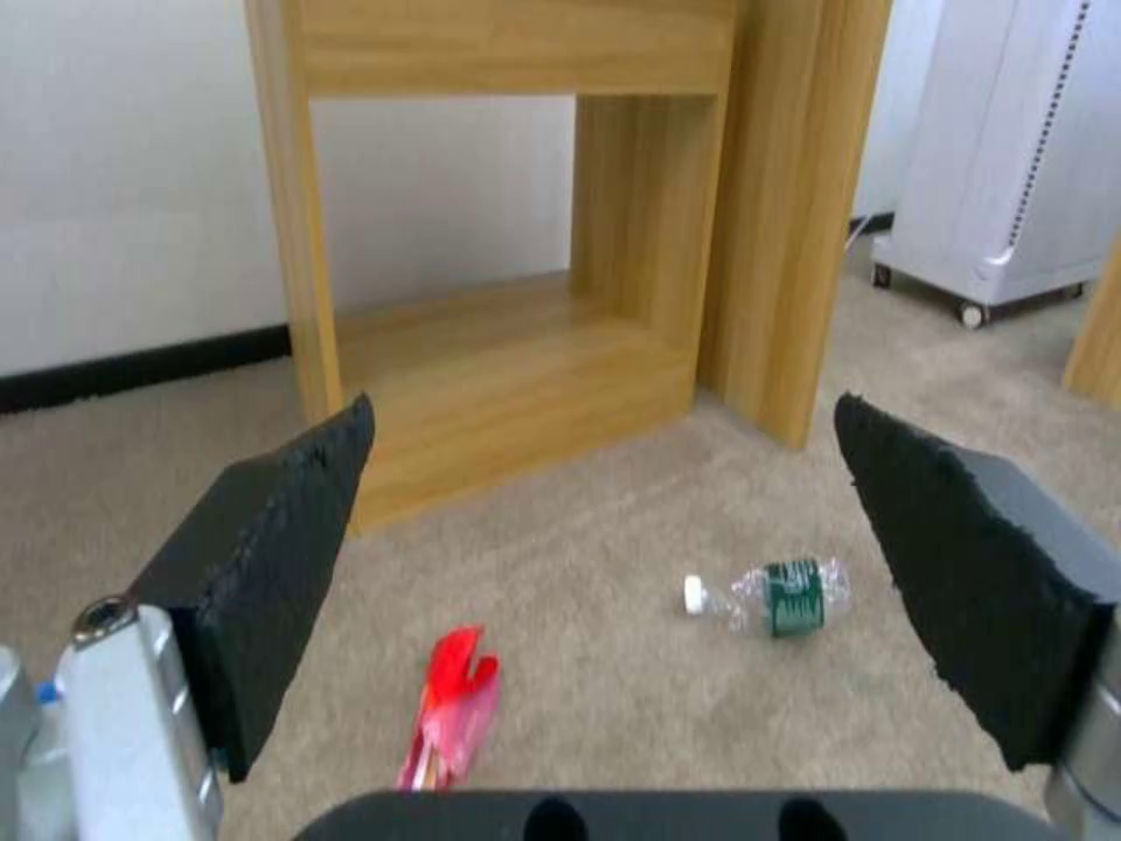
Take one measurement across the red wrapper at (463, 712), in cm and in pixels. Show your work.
Actual size ≈ 6.9 cm
Edge pixels: (421, 702), (493, 720)
Size in pixels = sqrt((493 - 421)^2 + (720 - 702)^2) = 74 px
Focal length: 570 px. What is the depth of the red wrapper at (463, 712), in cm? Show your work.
Distance = focal length * actual size / size in pixels = 570 * 6.9 / 74 = 53.1 cm
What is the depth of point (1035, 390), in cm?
108.5
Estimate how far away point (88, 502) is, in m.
0.75
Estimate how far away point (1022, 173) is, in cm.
118.3
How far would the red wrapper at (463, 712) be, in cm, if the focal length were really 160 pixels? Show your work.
Distance = focal length * actual size / size in pixels = 160 * 6.9 / 74 = 14.9 cm
